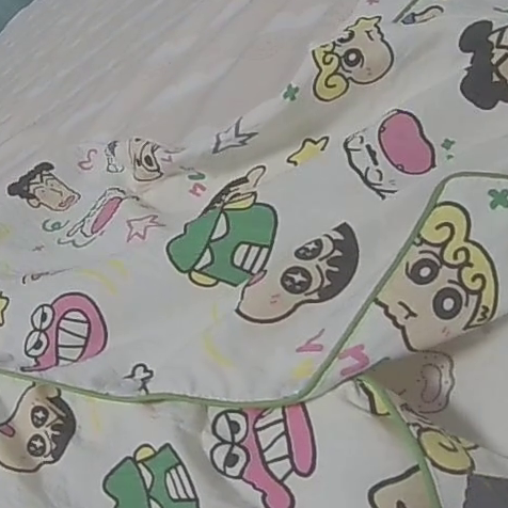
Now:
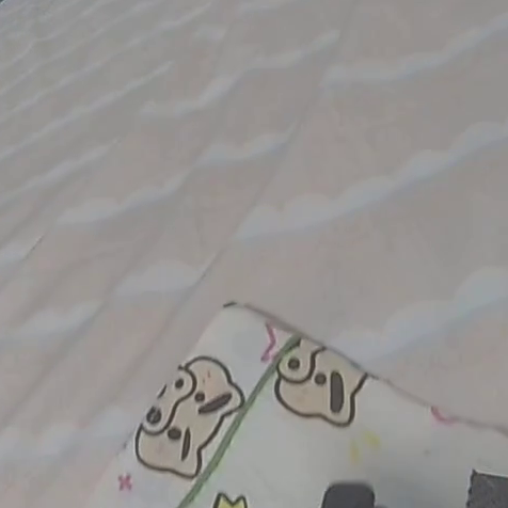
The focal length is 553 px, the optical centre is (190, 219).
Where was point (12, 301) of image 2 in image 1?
out of view
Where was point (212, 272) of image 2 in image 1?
out of view
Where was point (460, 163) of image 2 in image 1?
out of view
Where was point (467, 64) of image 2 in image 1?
out of view
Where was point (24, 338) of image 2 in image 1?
out of view
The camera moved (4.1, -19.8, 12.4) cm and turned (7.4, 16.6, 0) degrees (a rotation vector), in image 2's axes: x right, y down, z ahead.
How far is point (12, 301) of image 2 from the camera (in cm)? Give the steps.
Same point in image 1: out of view, so can't triangulate
Depth ≈ 34.0 cm
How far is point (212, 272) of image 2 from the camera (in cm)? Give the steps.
Same point in image 1: out of view, so can't triangulate
Depth ≈ 27.0 cm
